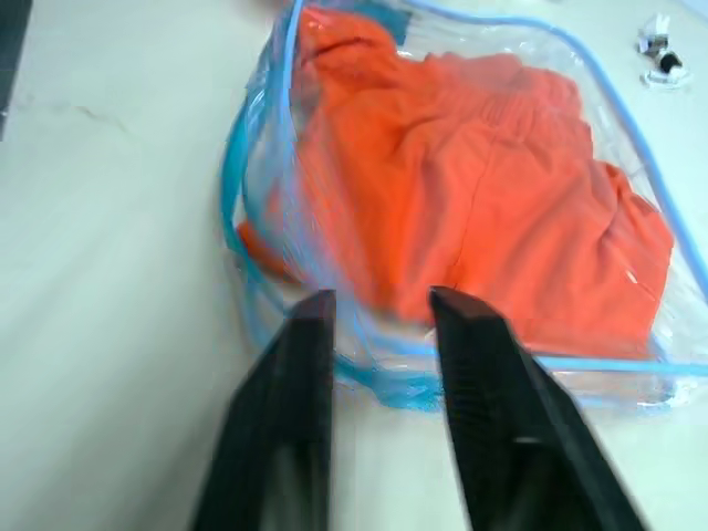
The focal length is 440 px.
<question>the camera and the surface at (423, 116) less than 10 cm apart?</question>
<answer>nope</answer>
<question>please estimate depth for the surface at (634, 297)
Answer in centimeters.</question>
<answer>18.4 cm</answer>
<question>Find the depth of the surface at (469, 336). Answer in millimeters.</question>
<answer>75 mm</answer>
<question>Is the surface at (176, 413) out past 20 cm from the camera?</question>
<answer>nope</answer>
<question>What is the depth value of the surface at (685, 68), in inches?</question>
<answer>18.1 in</answer>
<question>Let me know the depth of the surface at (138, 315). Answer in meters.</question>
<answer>0.162 m</answer>
